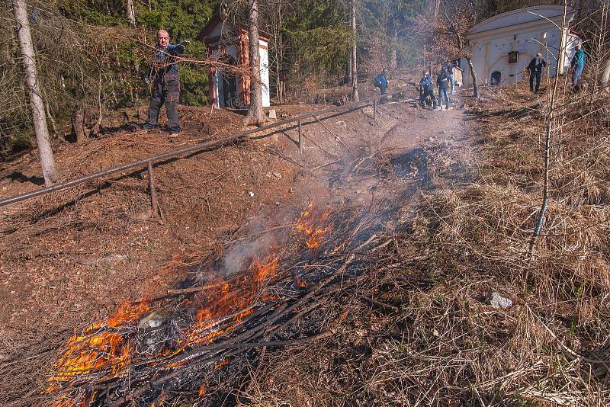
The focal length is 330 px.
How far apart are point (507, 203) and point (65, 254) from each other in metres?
6.26

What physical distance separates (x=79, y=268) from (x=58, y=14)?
18.4 ft

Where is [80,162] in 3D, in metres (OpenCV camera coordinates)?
(-4.78, -0.87, 7.07)

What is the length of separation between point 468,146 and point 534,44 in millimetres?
17350

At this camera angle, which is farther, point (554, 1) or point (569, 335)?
point (554, 1)

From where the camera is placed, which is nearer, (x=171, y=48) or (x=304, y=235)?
(x=304, y=235)

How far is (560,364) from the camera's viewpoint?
263 cm

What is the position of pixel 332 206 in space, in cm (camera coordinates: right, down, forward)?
(53, 5, 650)

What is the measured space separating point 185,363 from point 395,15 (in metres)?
35.2

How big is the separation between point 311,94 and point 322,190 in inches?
471

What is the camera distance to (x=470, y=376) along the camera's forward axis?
2.65 meters

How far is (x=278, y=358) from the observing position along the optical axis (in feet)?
9.88

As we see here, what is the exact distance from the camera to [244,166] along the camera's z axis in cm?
733

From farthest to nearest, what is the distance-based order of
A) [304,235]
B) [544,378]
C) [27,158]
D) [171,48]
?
[27,158] → [171,48] → [304,235] → [544,378]

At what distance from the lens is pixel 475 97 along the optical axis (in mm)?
15359

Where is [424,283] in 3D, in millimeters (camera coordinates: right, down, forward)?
(1297, 874, 3613)

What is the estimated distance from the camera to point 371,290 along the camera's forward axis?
363cm

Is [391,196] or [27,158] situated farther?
[27,158]

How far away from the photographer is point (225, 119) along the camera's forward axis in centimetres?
910

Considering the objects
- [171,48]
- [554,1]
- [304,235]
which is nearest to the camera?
[304,235]

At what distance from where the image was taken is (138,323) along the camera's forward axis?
3.87m

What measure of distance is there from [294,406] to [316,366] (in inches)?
16.1

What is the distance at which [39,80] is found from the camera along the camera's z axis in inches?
263
